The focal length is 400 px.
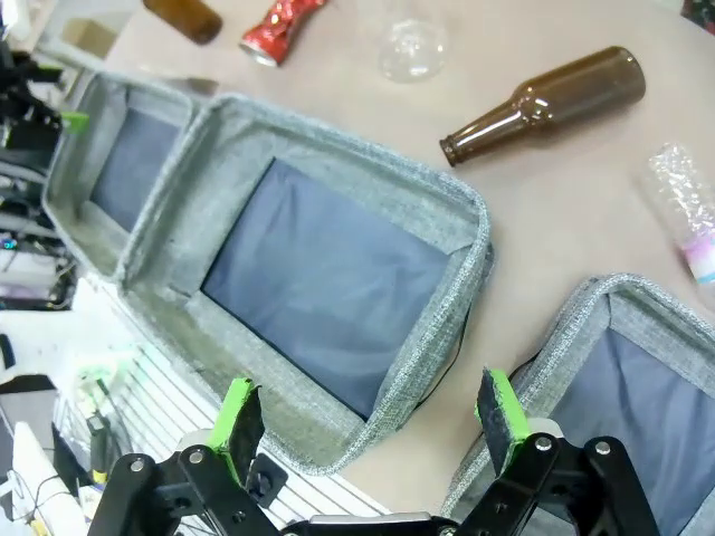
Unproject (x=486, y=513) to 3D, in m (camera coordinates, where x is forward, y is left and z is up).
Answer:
(0.071, -0.026, -0.049)

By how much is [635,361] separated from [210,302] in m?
0.406

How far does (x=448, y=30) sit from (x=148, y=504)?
438 mm

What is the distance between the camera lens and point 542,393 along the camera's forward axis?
0.958ft

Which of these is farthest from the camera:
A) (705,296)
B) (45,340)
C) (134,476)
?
(45,340)

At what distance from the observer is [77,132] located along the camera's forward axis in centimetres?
48.3

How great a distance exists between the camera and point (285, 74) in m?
0.421

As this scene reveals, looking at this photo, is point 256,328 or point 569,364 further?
point 256,328

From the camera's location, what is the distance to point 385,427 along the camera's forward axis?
25.8cm

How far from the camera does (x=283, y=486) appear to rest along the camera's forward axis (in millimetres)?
535

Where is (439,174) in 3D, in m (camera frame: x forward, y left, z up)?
(0.259, -0.054, 0.067)

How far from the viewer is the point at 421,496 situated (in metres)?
0.334

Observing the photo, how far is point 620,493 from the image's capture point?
0.226 feet

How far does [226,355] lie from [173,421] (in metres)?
0.365

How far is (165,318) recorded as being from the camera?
355 mm

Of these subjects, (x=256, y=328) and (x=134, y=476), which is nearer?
(x=134, y=476)

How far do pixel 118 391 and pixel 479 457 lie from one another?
2.268 ft

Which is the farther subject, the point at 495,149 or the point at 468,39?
the point at 468,39

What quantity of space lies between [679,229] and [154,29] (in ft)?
2.524

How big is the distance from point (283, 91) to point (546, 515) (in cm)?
50.3

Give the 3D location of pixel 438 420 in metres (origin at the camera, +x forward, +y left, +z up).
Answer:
(0.336, -0.070, -0.126)

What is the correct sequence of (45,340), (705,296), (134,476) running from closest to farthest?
(134,476) < (705,296) < (45,340)

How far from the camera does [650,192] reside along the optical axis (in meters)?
0.281
